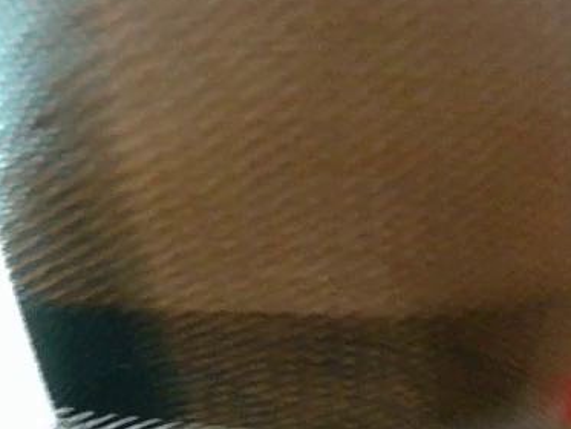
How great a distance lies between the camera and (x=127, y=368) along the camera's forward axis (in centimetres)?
7.4

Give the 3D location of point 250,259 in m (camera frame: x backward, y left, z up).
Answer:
(-0.068, 0.004, -0.005)

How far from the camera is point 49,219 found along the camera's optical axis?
71 millimetres

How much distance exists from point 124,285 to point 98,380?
1.4 centimetres

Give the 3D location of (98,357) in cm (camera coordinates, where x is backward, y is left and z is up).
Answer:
(-7.4, 2.3, -1.8)

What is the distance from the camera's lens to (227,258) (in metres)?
0.07

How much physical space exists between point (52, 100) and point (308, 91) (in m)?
0.03

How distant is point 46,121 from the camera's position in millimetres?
68

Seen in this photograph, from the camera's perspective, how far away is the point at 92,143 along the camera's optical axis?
0.221 feet

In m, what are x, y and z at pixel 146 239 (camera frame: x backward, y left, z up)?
(-0.069, 0.016, -0.003)

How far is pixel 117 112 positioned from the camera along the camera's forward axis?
0.07 m

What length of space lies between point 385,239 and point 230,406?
2.9 cm

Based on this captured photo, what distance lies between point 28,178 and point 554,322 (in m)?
0.07

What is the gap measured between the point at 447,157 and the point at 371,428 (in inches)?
1.38

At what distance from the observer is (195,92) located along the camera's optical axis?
0.213ft

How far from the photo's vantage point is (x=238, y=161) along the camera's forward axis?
0.217 feet

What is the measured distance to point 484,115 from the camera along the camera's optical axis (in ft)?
0.22

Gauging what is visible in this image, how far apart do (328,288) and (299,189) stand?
12mm
